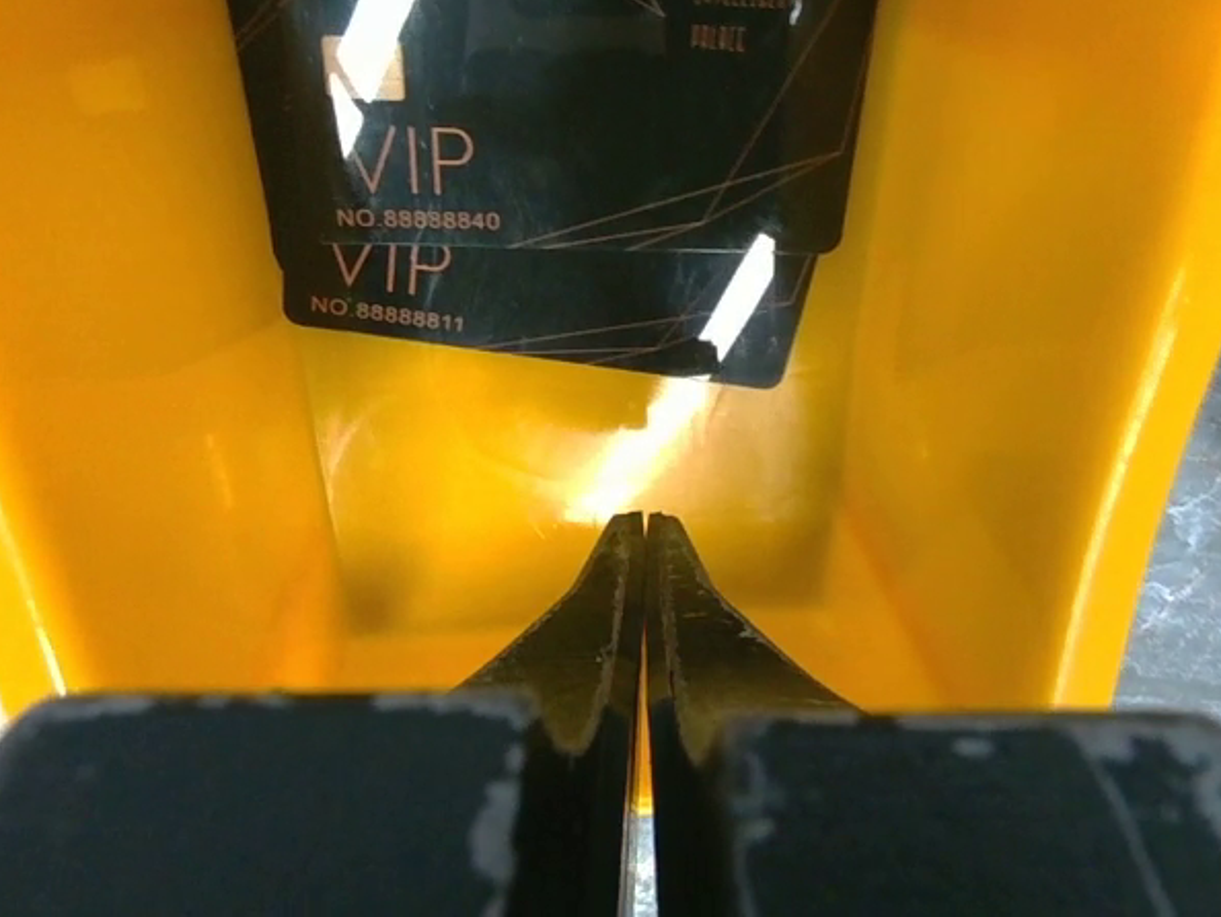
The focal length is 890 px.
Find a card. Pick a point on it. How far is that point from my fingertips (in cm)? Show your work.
Where the fingertips would meet: at (645, 537), depth ~ 14.9 cm
Card: at (531, 89), depth ~ 13.1 cm
Forward = object depth - fingertip depth = 13.1 - 14.9 = -1.8 cm
Right of the fingertips ~ -1.7 cm
Down from the fingertips ~ -6.8 cm
Distance = sqrt(forward**2 + right**2 + down**2) = sqrt((-1.8)**2 + (-1.7)**2 + (-6.8)**2) = 7.2 cm
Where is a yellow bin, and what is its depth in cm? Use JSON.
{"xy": [241, 500], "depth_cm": 12.8}
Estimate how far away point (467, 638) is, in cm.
18.5
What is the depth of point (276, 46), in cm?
12.5
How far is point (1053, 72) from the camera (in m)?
0.093
